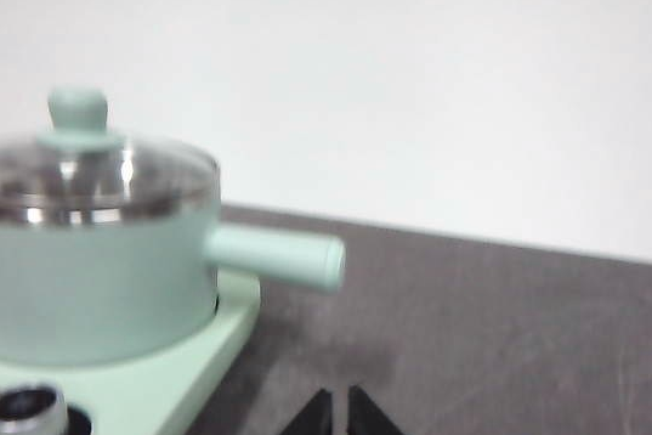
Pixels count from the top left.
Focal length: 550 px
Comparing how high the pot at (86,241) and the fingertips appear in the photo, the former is higher.
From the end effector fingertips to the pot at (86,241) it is 8 in.
